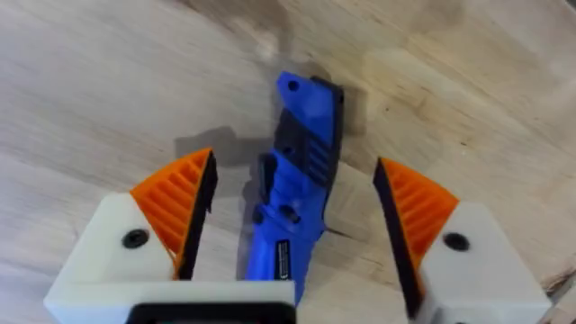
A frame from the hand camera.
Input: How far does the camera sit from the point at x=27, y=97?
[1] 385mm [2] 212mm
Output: [2] 212mm
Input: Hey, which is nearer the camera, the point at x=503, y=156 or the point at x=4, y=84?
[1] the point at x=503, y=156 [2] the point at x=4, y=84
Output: [2] the point at x=4, y=84
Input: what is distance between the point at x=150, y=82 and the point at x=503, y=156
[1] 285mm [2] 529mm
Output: [1] 285mm
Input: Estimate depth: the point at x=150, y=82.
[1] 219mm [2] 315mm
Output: [1] 219mm
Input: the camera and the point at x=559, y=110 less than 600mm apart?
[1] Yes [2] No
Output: [1] Yes
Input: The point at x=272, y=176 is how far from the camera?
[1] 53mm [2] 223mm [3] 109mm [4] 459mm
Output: [2] 223mm
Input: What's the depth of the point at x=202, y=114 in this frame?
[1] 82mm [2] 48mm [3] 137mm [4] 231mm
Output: [4] 231mm
